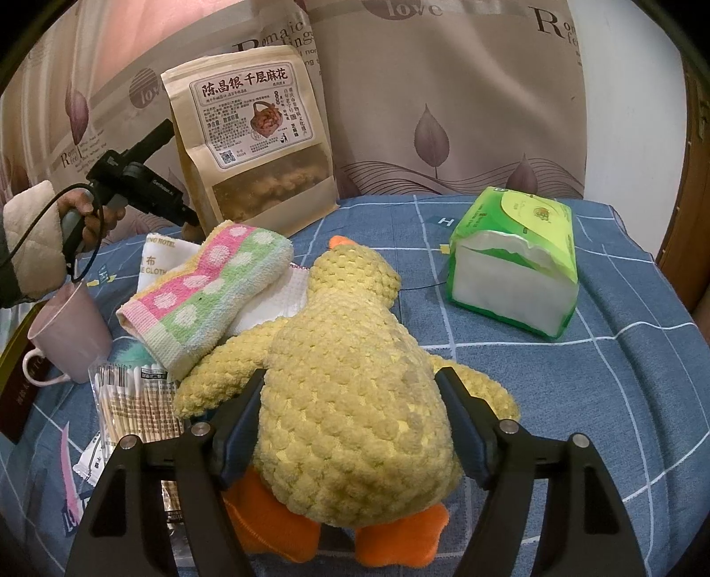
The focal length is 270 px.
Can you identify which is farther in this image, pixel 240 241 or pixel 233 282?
pixel 240 241

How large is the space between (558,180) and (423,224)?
27.3cm

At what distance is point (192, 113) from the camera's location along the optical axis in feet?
0.589

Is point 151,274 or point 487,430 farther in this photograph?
point 151,274

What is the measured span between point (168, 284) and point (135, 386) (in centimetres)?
6.6

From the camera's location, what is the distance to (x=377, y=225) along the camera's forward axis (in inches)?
12.10

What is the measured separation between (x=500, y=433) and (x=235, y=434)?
3.13 inches

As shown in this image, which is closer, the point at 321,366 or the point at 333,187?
the point at 321,366

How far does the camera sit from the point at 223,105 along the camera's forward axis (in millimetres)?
199

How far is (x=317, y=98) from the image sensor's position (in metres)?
0.275

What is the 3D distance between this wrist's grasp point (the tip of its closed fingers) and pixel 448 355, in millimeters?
71

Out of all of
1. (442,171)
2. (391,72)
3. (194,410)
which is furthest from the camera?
(442,171)

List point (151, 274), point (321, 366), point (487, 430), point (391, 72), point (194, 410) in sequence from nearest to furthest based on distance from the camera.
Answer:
1. point (487, 430)
2. point (321, 366)
3. point (194, 410)
4. point (151, 274)
5. point (391, 72)

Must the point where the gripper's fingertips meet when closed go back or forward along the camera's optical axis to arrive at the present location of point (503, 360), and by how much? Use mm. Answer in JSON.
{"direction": "forward", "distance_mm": 27}

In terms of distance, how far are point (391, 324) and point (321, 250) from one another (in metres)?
0.185

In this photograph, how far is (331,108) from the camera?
304mm

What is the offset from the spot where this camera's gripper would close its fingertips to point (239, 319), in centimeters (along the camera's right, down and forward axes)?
(-7.1, -2.5, 2.7)

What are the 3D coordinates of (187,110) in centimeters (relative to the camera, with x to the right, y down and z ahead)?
(-15.7, -18.1, 17.4)

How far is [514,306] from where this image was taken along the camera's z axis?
16.3cm

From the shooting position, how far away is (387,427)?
7.0cm

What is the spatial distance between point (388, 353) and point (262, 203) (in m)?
0.247

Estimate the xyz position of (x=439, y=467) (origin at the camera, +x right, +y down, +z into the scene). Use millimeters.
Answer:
(25, 49, 67)

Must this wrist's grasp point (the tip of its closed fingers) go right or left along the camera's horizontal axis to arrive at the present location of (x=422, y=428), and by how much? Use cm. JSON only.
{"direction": "right", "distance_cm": 1.9}

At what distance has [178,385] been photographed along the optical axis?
128 mm

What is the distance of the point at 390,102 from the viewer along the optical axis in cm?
29.8

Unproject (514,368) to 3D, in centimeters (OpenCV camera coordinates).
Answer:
(10.3, 4.3, 15.1)
